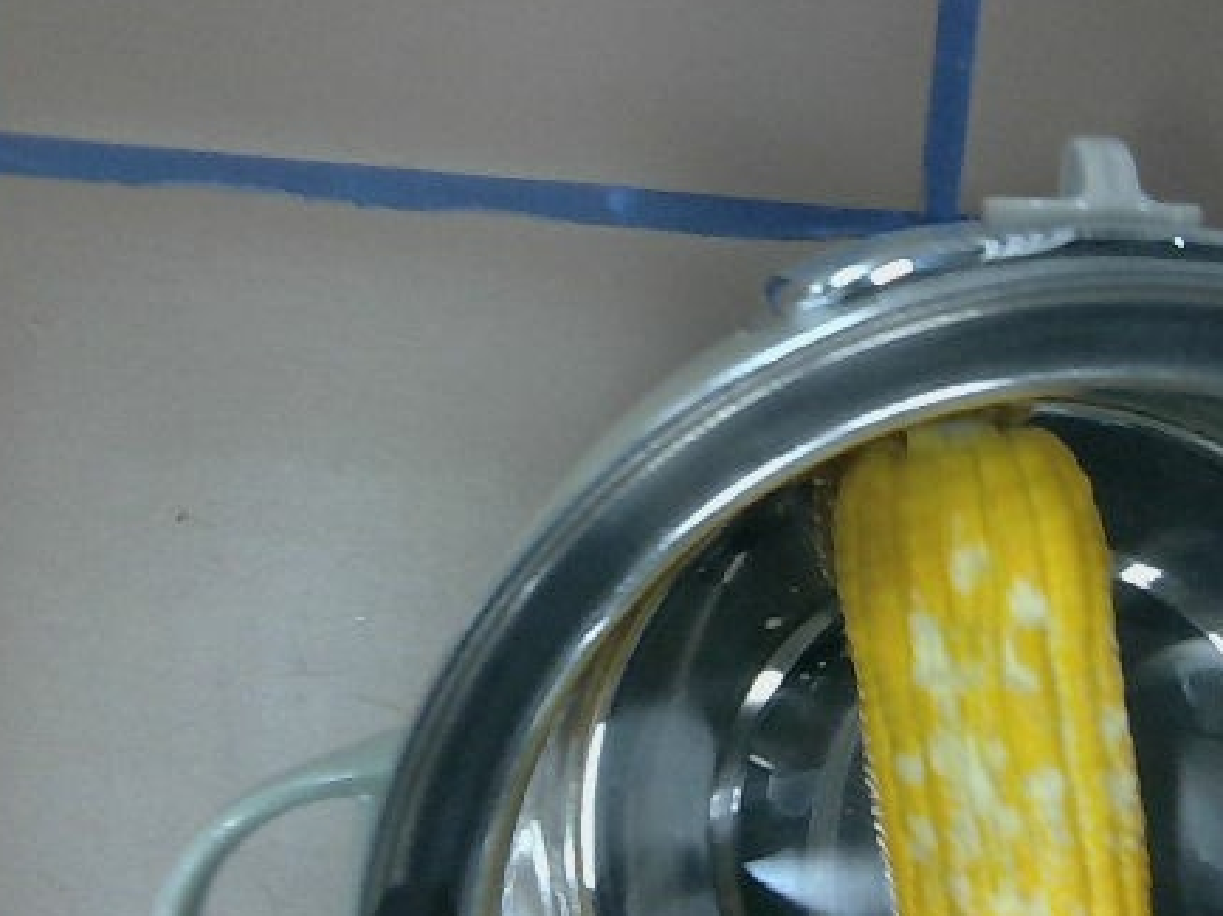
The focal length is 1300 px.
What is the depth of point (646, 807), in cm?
27.8
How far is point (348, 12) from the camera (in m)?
0.323
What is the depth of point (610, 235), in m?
0.326
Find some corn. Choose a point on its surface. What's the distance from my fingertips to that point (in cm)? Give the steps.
Where the fingertips would meet: at (844, 909), depth ≈ 16.0 cm
Corn: at (970, 542), depth ≈ 23.5 cm
Forward = object depth - fingertip depth = 23.5 - 16.0 = 7.5 cm
Right of the fingertips ≈ 2.8 cm
Down from the fingertips ≈ -3.9 cm
Straight-line distance = sqrt(forward^2 + right^2 + down^2) = sqrt(7.5^2 + 2.8^2 + (-3.9)^2) = 8.9 cm
